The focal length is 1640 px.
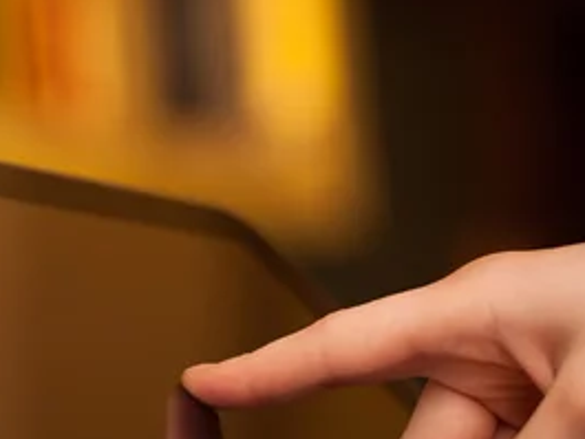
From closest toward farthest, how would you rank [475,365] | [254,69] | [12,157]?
1. [475,365]
2. [12,157]
3. [254,69]

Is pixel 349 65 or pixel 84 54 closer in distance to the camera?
pixel 84 54

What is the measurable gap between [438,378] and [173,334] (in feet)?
0.35

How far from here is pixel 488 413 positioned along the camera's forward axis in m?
0.58

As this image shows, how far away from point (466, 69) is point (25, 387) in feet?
6.79

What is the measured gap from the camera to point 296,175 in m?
2.23

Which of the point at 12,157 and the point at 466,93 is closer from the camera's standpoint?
the point at 12,157

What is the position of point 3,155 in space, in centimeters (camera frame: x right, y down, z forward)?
(-33, -7, 186)

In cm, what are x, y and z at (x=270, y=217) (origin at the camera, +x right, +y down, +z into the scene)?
(-3, 0, 222)

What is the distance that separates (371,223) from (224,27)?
1.22 feet

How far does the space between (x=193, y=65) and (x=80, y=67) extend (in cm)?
20

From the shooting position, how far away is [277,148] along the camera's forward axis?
2211 millimetres

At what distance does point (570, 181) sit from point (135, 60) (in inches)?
35.0

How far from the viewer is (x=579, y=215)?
2.60m

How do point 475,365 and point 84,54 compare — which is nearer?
point 475,365

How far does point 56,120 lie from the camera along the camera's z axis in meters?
1.91

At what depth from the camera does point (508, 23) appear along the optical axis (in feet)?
8.27

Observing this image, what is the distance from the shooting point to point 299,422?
1.80ft

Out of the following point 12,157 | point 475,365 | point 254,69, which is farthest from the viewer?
point 254,69

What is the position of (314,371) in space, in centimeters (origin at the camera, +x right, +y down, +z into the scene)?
(1, 5, 53)

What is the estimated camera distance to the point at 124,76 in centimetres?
201

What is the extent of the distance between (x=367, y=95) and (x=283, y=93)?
0.53 feet

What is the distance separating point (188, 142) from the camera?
208cm
